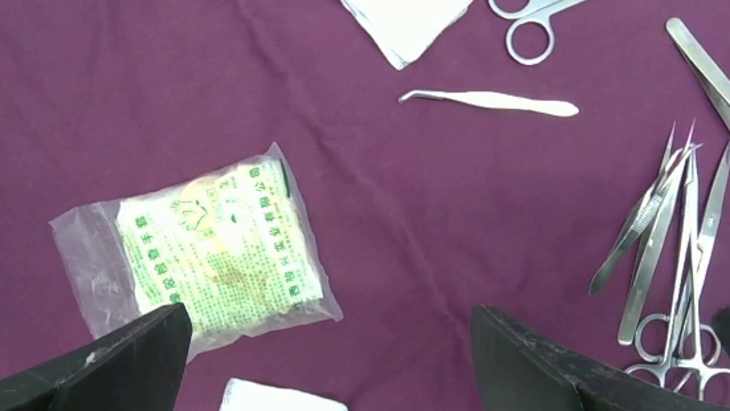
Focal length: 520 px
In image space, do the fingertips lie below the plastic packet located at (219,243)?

Yes.

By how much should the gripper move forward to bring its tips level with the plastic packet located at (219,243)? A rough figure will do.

About 3 inches along the axis.

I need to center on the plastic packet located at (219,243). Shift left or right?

For the plastic packet located at (219,243), it's left.

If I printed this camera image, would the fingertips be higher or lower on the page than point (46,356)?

In the camera image, the fingertips appear higher than point (46,356).

